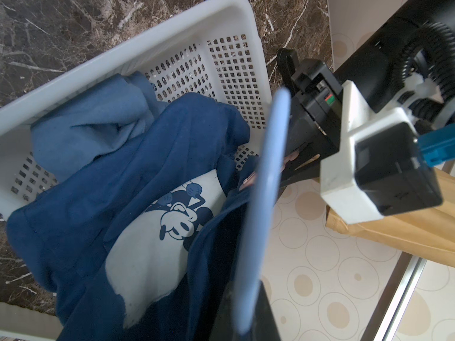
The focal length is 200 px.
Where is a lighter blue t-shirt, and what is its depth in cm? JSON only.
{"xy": [90, 123], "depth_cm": 18.5}
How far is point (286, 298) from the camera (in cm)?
62.9
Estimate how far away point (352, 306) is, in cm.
55.0
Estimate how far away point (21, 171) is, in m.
0.200
